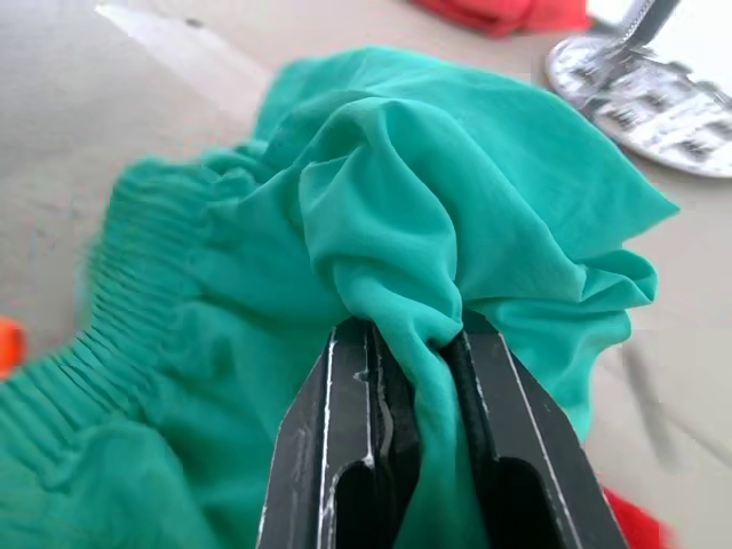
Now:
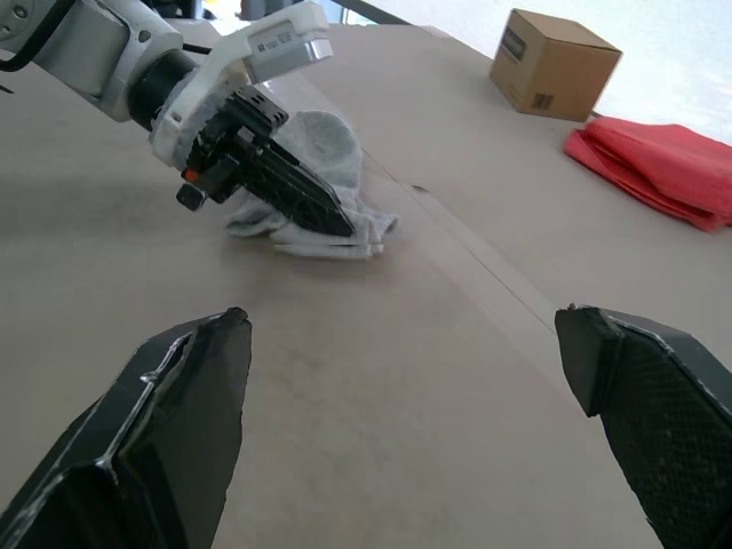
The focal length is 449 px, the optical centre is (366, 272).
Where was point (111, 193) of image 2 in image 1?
out of view
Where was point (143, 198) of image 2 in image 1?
out of view
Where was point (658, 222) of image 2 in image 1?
[451, 35]
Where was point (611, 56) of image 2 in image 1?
out of view
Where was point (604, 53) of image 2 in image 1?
out of view
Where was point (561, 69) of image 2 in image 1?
out of view
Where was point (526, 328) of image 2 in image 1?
hidden
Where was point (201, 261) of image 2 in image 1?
out of view
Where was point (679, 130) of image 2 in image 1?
out of view
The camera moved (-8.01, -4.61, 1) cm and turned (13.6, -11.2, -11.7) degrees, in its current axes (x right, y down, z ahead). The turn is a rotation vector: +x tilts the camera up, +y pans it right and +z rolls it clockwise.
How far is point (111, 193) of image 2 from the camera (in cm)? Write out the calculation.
Match in image 1: out of view, so can't triangulate
Estimated depth ≈ 30.3 cm
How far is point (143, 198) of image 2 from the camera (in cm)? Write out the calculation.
Match in image 1: out of view, so can't triangulate
Estimated depth ≈ 30.6 cm
